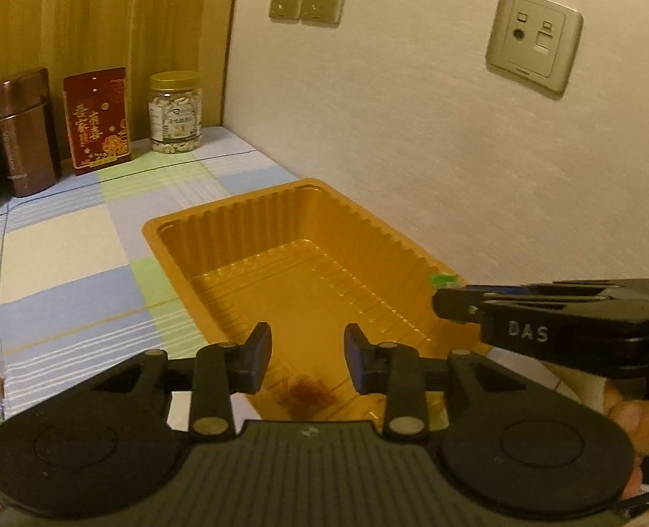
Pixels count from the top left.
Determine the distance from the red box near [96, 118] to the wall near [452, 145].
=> I'd say 50.1 cm.
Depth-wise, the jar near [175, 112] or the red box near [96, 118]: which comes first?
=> Should be the red box.
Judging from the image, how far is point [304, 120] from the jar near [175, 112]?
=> I get 21.9 cm.
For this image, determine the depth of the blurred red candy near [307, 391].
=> 24.8 cm.
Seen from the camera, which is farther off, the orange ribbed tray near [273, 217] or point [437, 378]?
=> The orange ribbed tray near [273, 217] is further.
